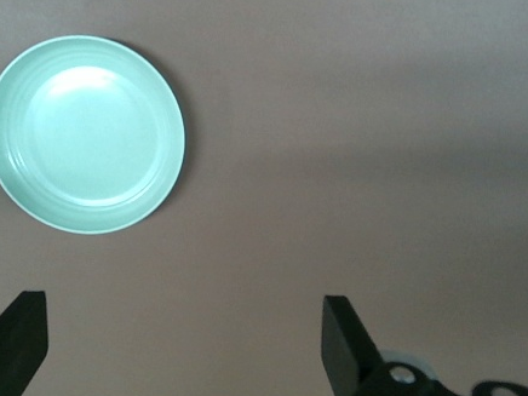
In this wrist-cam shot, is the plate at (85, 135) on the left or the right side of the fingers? Left
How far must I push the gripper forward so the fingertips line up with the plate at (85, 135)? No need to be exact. 32 cm
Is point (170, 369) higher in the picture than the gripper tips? No
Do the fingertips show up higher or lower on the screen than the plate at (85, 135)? Lower
